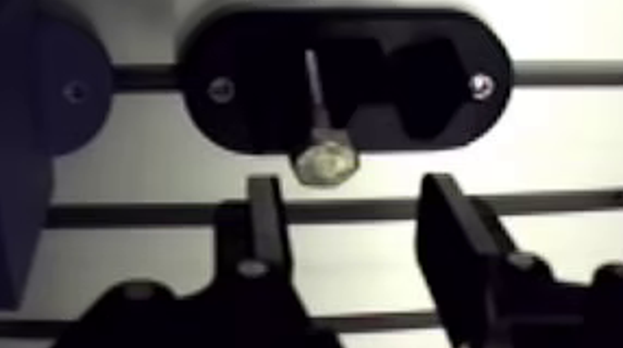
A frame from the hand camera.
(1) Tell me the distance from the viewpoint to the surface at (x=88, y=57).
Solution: Around 0.243 metres
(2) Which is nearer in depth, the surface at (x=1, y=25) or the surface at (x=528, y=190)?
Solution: The surface at (x=1, y=25)
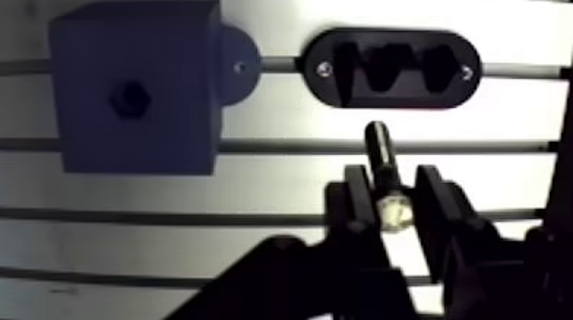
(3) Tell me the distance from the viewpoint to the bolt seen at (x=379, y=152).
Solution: Around 0.192 metres
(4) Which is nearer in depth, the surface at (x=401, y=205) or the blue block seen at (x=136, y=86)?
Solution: The surface at (x=401, y=205)
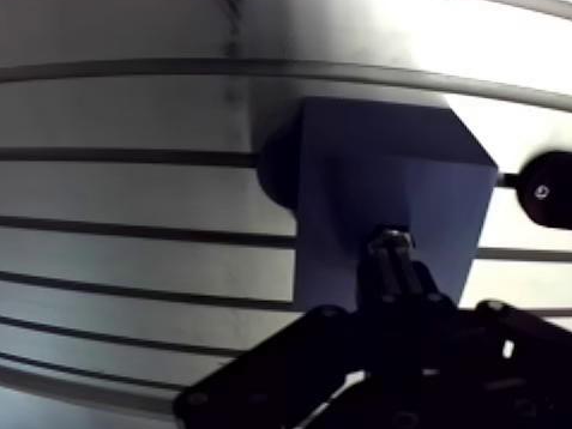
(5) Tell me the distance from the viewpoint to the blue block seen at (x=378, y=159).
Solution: Around 0.159 metres
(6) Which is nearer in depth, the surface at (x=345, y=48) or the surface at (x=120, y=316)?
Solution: The surface at (x=345, y=48)
